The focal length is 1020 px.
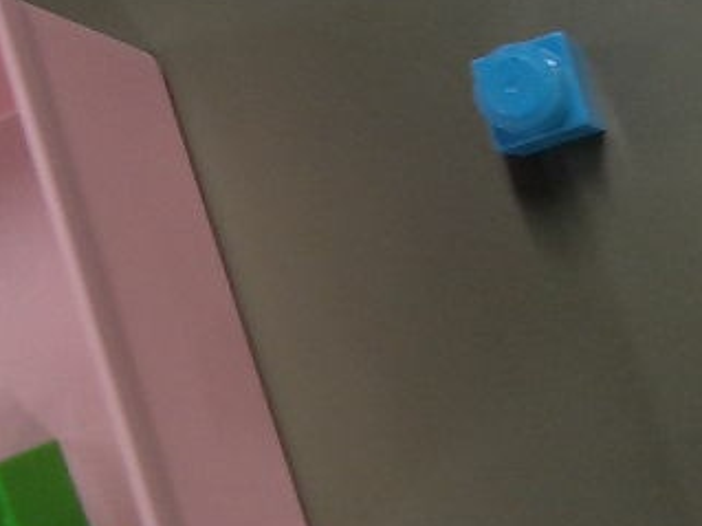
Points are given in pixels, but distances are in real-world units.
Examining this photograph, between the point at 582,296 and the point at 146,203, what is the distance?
0.15m

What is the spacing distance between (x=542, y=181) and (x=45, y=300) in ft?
0.70

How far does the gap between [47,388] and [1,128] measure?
4.32 inches

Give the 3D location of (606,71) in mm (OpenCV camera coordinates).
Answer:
(88, -66, 344)

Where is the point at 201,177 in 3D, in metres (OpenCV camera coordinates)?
(-0.058, -0.034, 0.405)

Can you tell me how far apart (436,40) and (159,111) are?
0.11 m

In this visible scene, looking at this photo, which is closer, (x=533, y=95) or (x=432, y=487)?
(x=533, y=95)

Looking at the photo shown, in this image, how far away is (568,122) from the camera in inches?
12.29

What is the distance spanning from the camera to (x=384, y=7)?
0.37 meters

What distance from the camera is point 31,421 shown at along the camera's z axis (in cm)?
43.9

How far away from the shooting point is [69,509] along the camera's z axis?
42.3cm

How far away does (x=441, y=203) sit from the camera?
369 millimetres

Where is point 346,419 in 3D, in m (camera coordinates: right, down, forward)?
(-0.001, 0.058, 0.388)

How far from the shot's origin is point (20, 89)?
0.31 meters

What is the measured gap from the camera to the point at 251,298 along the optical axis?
1.311 ft

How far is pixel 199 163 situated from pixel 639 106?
172mm

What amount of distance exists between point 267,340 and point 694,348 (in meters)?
0.16

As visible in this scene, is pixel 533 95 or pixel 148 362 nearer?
pixel 533 95

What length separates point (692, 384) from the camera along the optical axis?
0.34m

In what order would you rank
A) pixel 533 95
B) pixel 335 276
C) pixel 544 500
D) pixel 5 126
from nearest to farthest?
1. pixel 533 95
2. pixel 544 500
3. pixel 335 276
4. pixel 5 126

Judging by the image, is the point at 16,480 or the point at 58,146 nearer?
the point at 58,146

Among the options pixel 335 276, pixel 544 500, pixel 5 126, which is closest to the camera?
pixel 544 500

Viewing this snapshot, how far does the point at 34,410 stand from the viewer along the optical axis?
0.44 metres
